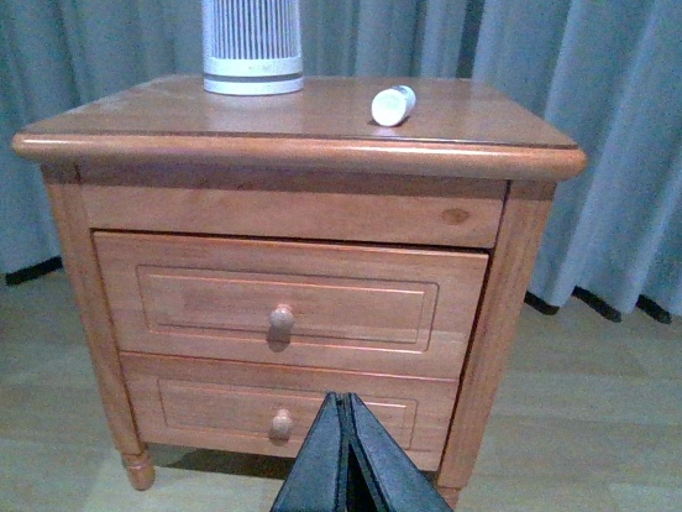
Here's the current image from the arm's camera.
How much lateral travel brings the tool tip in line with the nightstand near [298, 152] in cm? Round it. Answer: left 1
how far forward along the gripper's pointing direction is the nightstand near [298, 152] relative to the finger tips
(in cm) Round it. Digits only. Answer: 33
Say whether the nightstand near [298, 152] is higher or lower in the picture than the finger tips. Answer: higher
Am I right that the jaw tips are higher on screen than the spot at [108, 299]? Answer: no
